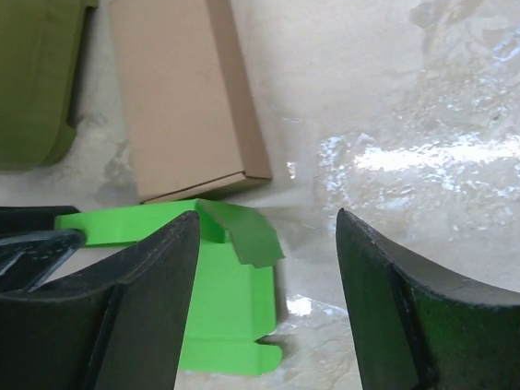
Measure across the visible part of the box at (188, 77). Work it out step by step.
Actual span: about 10.0 cm
Edge pixels: (122, 93), (243, 64)
Apparent span = sqrt((243 - 122)^2 + (93 - 64)^2) = 124 px
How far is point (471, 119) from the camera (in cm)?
24.2
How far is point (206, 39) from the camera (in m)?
0.262
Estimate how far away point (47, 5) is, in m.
0.318
